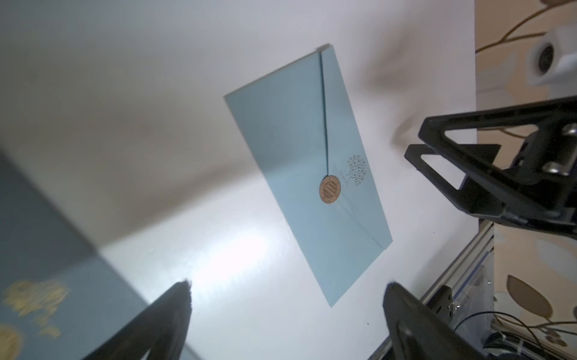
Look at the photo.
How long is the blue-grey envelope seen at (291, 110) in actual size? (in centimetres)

22.1 cm

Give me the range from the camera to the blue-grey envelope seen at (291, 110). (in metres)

0.169 m

